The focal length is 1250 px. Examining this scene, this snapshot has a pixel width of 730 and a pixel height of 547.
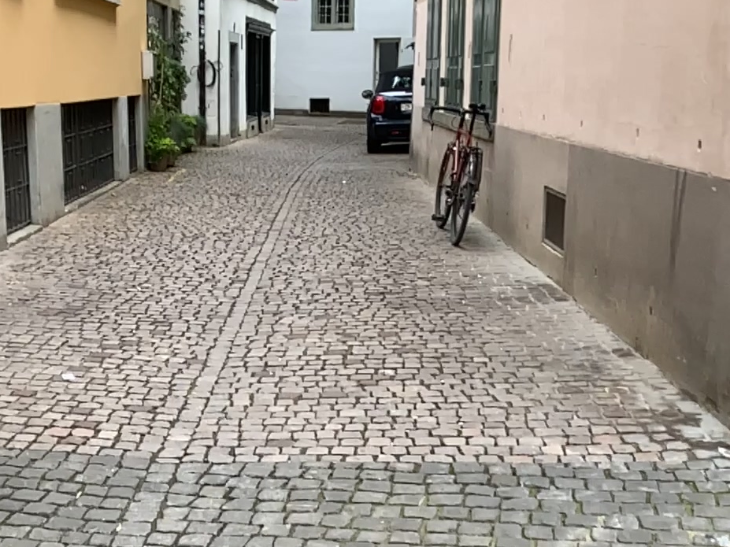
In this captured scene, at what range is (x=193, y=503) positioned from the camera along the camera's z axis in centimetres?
406

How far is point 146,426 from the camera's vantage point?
16.0 ft

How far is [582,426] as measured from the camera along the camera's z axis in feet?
16.0

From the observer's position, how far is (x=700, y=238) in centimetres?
510

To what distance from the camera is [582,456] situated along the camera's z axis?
14.9ft

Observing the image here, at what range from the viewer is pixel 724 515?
395 cm
